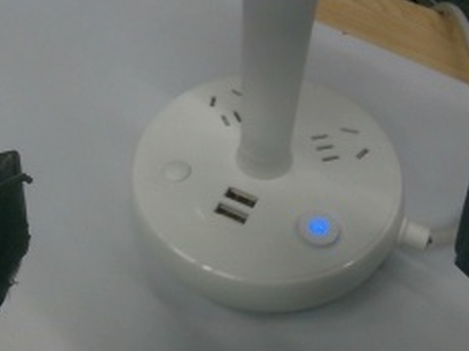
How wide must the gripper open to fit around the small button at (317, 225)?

15 mm.

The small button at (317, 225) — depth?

168 mm.

